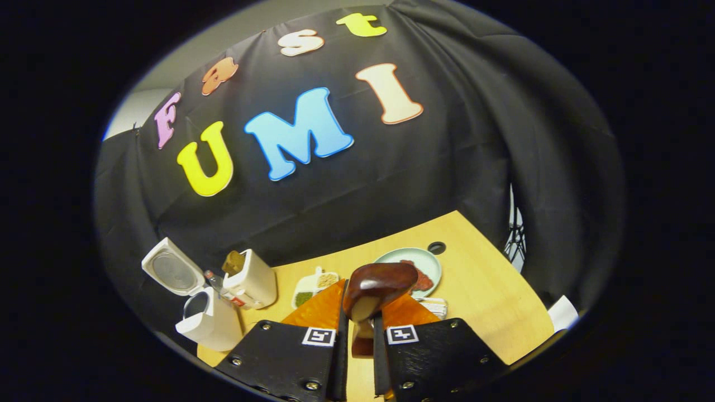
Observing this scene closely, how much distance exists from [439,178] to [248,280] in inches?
31.08

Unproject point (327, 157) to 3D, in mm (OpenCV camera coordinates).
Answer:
(-114, -193, 613)

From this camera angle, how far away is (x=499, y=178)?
57.2 centimetres

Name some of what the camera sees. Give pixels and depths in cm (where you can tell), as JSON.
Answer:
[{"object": "small bottle", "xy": [214, 281]}, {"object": "small divided dish", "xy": [313, 286], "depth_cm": 50.5}, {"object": "rice cooker", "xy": [205, 318]}]

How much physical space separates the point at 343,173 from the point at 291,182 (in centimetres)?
20.1

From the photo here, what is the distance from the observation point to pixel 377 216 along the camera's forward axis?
71.2cm

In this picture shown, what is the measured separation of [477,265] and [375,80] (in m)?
0.752

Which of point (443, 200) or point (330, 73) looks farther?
point (443, 200)

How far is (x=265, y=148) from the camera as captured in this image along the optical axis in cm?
57.7

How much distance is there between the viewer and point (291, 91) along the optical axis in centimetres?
50.5

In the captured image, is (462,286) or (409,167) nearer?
(462,286)

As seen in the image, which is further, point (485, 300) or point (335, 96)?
point (335, 96)

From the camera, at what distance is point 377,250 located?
582 millimetres

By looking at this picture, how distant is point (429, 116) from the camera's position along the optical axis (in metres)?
0.555

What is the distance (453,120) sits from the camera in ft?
1.785

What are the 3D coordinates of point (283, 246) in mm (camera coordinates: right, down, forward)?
(-336, 210, 730)

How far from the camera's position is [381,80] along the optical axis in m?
0.505

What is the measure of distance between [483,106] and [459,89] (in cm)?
12.5
